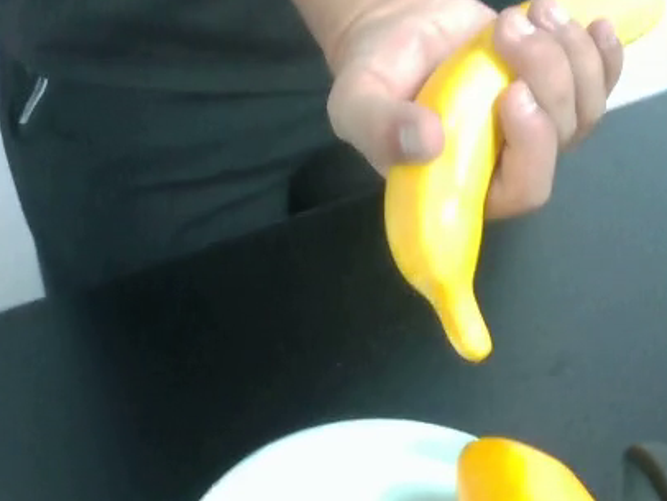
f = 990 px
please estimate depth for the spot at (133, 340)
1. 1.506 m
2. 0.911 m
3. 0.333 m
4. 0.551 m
4. 0.551 m

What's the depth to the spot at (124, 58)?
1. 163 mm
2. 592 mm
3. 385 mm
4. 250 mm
2. 592 mm

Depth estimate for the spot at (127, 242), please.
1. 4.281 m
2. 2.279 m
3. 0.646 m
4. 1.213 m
3. 0.646 m

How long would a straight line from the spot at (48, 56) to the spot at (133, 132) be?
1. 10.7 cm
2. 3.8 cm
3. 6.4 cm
3. 6.4 cm

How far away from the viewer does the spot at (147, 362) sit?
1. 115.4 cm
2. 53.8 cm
2. 53.8 cm

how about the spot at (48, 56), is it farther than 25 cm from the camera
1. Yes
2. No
1. Yes

